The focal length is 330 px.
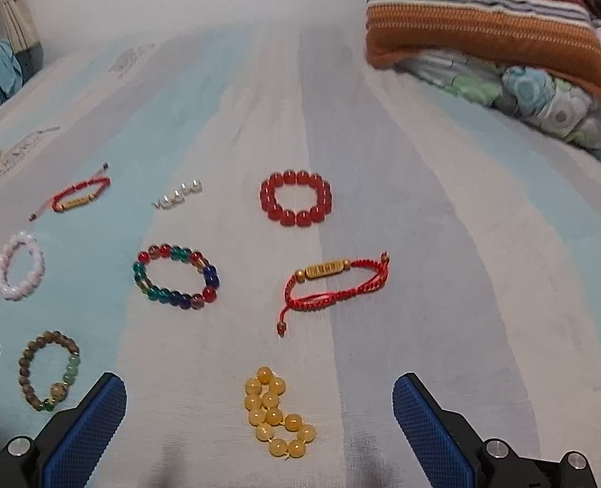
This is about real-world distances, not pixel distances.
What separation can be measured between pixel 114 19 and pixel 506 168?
4.342 ft

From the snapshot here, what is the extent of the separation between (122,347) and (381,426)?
0.17 metres

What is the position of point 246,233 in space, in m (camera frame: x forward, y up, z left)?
(0.275, 0.009, 0.045)

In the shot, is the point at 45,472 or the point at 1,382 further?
the point at 1,382

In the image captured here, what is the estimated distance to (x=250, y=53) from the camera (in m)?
0.79

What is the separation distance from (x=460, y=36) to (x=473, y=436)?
0.83 m

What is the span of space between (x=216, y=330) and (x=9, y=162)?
1.811 ft

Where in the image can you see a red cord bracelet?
(330, 283)

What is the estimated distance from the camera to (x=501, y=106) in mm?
672

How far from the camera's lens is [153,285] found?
0.739 feet

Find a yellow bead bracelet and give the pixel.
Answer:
(278, 413)

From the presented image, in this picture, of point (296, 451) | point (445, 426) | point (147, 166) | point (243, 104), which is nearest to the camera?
point (445, 426)

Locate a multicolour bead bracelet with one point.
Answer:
[176,276]

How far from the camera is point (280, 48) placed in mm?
826

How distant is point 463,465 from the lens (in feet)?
0.20

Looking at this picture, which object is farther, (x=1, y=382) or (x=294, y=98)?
(x=294, y=98)

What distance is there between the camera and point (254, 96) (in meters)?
0.56

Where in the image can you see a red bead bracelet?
[296, 198]

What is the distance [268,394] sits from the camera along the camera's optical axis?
0.18 metres

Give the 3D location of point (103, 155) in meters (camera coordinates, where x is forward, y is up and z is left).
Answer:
(0.386, 0.130, 0.263)

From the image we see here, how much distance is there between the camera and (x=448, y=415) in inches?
3.18
